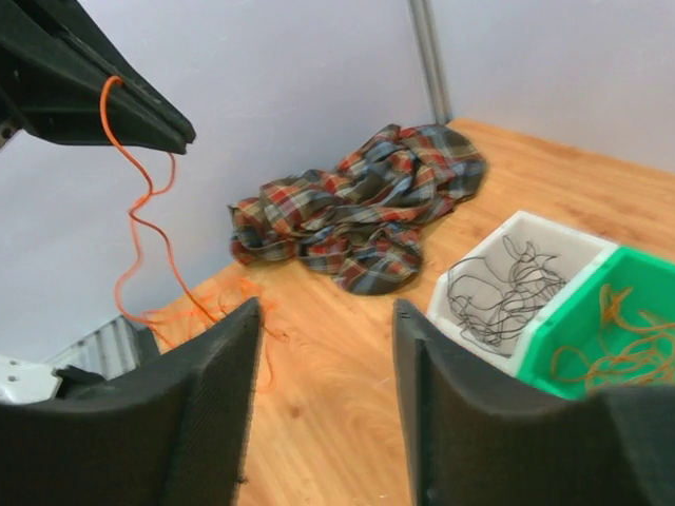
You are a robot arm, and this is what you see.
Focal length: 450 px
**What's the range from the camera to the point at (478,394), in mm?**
~70 mm

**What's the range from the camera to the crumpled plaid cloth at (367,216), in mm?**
~649 mm

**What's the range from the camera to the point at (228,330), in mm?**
~112 mm

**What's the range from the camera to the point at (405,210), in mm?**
~652 mm

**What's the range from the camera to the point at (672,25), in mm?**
~508 mm

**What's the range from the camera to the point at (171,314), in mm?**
~744 mm

